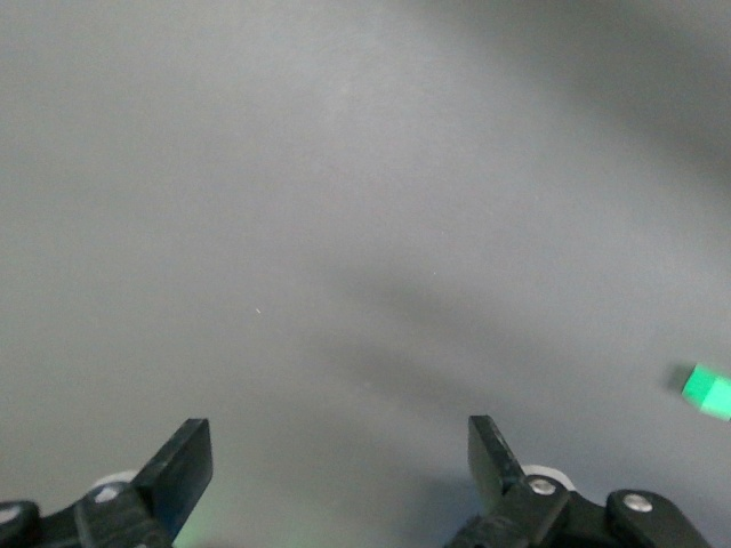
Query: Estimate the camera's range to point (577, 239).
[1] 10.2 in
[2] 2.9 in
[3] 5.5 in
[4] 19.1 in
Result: [4]
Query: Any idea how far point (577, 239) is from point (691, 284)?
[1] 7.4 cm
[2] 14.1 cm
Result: [2]
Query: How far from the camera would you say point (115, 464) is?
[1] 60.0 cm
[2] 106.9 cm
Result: [1]
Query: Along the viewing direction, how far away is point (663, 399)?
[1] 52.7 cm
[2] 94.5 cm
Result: [1]
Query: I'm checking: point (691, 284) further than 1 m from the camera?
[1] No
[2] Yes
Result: [1]
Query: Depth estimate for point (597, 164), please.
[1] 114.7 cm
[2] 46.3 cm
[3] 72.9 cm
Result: [2]
